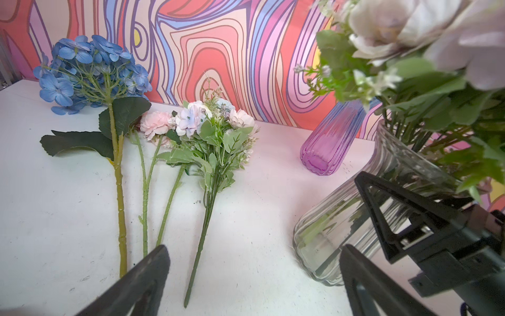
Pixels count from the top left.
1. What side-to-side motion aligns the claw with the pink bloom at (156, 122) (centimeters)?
19.2 to the left
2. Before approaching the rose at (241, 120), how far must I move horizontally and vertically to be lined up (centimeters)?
1.9 to the left; 0.2 up
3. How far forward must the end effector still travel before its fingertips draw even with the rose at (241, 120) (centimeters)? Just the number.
23.7
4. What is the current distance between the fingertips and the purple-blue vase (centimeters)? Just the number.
37.9
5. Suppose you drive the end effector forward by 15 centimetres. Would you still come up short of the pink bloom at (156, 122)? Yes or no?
Yes
